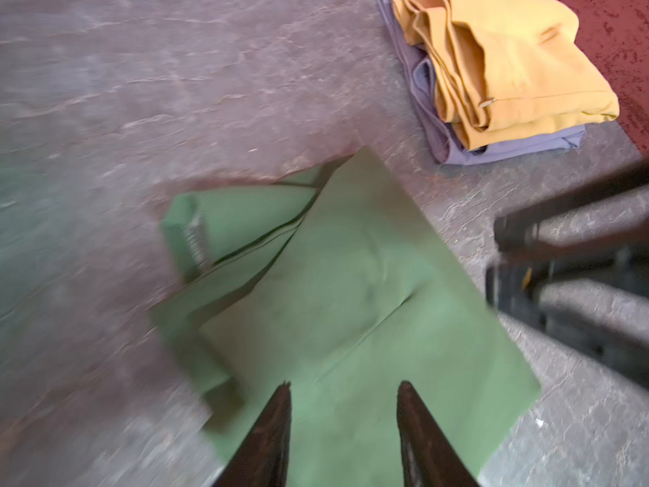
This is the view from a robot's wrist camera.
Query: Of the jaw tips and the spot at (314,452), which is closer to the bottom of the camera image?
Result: The spot at (314,452)
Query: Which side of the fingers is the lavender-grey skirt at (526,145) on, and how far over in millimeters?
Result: Right: 209 millimeters
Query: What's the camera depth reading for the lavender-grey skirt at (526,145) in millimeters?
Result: Roughly 313 millimeters
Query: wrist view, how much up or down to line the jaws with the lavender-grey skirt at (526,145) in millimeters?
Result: Up: 39 millimeters
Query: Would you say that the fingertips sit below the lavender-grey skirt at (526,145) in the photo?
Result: Yes
